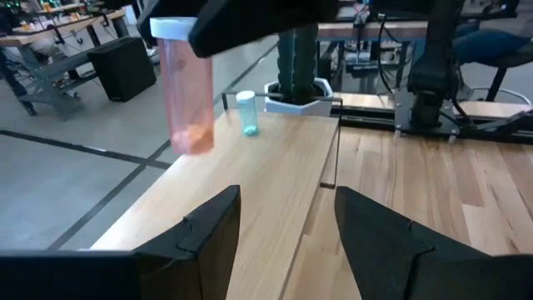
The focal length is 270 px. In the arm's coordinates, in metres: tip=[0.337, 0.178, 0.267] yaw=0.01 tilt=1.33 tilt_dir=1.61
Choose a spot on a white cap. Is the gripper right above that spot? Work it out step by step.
White cap: at (172, 25)
Where the gripper would land: below the image
Error right in the image ≈ -0.038 m
Error up in the image ≈ 0.027 m
Image right, in the arm's axes = (cos(yaw), sin(yaw)) = (cos(0.01), sin(0.01)) = (1.000, 0.010)
Image up, in the arm's axes = (-sin(yaw), cos(yaw)) = (-0.010, 1.000)
Move = error right × image right + error up × image up = -0.038 × (1.000, 0.010) + 0.027 × (-0.010, 1.000) = (-0.038, 0.027) m
Target = tip + move = (0.337, 0.178) + (-0.038, 0.027) = (0.299, 0.205) m
Length of the move = √((-0.038)² + 0.027²) = 0.047 m
Lined up (within 0.02 m)? 0.047 ≥ 0.02, so no
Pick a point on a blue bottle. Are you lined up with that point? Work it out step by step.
Blue bottle: at (245, 97)
Where the gripper would land: below the image
Error right in the image ≈ -0.051 m
Error up in the image ≈ 0.276 m
Image right, in the arm's axes = (cos(yaw), sin(yaw)) = (cos(0.01), sin(0.01)) = (1.000, 0.010)
Image up, in the arm's axes = (-sin(yaw), cos(yaw)) = (-0.010, 1.000)
Move = error right × image right + error up × image up = -0.051 × (1.000, 0.010) + 0.276 × (-0.010, 1.000) = (-0.054, 0.275) m
Target = tip + move = (0.337, 0.178) + (-0.054, 0.275) = (0.283, 0.453) m
Length of the move = √((-0.054)² + 0.275²) = 0.280 m
Lined up (within 0.02 m)? 0.280 ≥ 0.02, so no
